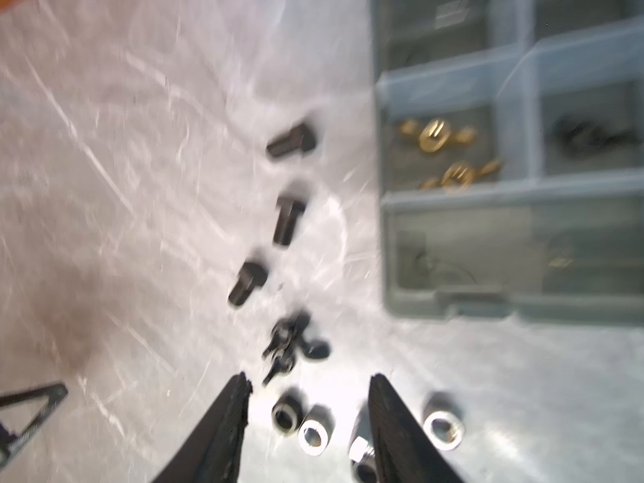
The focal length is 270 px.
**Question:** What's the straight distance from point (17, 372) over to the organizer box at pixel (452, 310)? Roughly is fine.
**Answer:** 57 cm

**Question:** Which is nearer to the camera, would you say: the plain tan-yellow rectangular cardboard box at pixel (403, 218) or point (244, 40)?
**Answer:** I can't see the plain tan-yellow rectangular cardboard box here.

